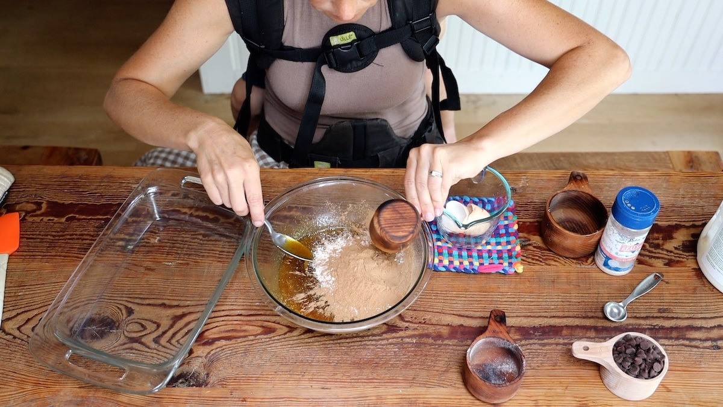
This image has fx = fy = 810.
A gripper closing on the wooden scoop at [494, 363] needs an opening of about 74 mm.
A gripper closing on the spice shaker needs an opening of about 53 mm.
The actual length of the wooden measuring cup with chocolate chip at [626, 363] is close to 118 mm.
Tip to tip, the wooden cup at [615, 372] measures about 117 mm.
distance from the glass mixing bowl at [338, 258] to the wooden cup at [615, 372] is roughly 388 mm
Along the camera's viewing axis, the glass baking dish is 1119 mm out.
